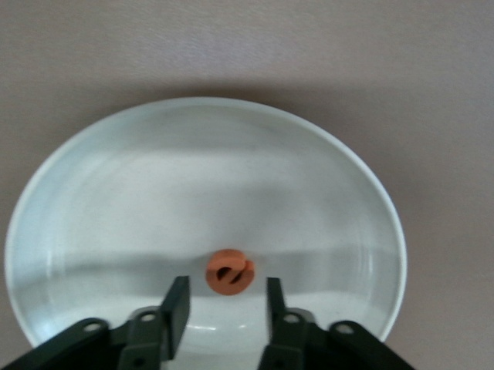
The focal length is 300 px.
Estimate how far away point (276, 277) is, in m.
0.171
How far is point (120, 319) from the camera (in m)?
0.174
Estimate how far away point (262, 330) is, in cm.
18.3
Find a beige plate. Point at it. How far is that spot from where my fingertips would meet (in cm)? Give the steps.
Where the fingertips would meet: pixel (229, 294), depth ~ 16.4 cm
Beige plate: pixel (93, 193), depth ~ 14.5 cm
Forward = object depth - fingertip depth = 14.5 - 16.4 = -1.9 cm
Right of the fingertips ~ -6.5 cm
Down from the fingertips ~ -5.6 cm
Total distance = sqrt(forward**2 + right**2 + down**2) = sqrt((-1.9)**2 + (-6.5)**2 + (-5.6)**2) = 8.8 cm
